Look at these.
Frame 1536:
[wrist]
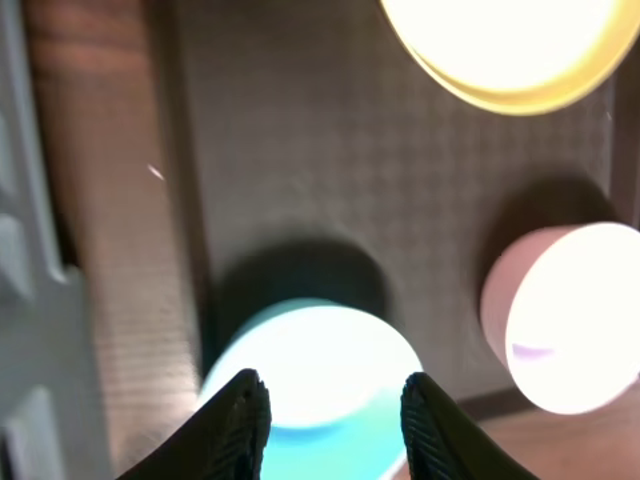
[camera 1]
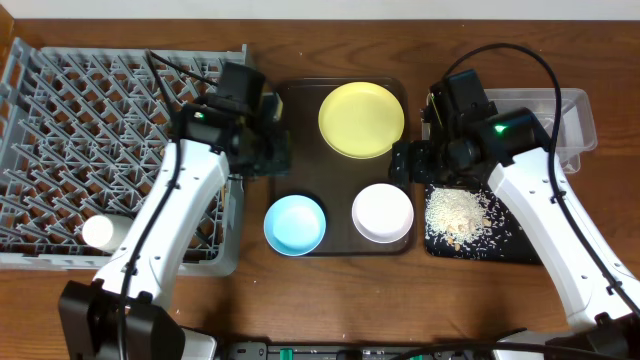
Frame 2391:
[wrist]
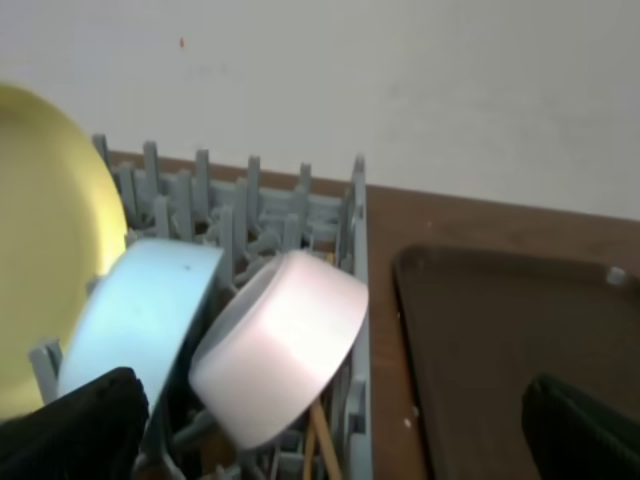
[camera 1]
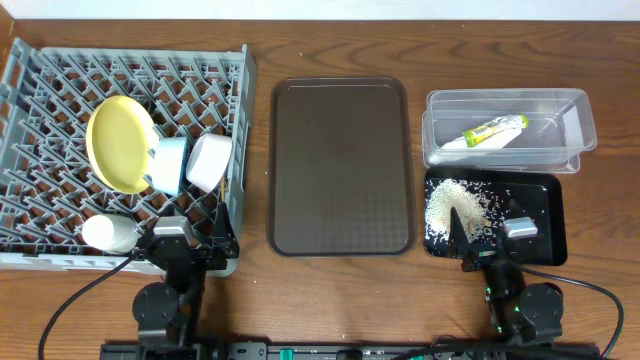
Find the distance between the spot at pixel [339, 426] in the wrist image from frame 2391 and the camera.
220 mm
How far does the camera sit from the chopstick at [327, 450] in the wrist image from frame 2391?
193 mm
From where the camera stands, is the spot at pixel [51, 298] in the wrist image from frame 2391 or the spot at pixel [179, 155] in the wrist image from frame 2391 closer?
the spot at pixel [51, 298] in the wrist image from frame 2391
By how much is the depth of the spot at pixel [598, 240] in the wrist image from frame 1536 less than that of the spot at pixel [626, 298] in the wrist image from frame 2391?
211 mm
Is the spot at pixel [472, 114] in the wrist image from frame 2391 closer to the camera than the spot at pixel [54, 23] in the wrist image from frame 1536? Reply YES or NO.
NO
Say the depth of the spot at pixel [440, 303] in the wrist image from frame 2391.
427 mm
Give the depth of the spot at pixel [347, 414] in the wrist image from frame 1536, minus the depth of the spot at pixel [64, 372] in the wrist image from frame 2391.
77 mm
